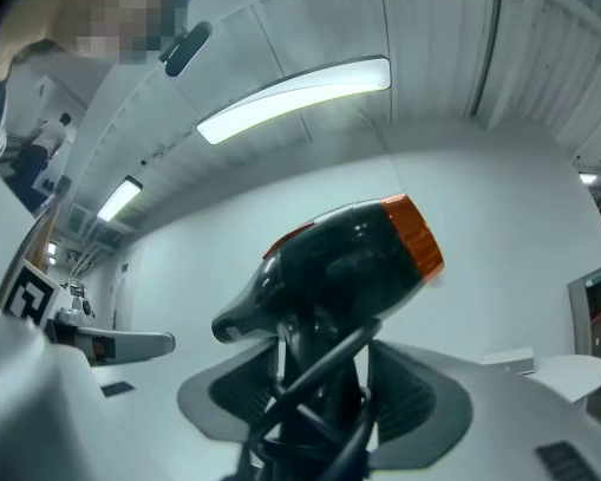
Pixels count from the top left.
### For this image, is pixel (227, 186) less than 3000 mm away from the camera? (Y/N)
Y

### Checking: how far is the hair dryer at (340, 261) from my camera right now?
Around 92 mm

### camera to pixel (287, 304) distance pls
Around 101 mm

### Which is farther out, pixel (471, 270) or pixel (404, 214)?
Pixel (471, 270)

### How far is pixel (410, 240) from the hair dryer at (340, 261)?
Around 40 mm

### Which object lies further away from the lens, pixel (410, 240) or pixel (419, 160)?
Pixel (419, 160)

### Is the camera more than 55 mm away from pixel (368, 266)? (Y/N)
Y

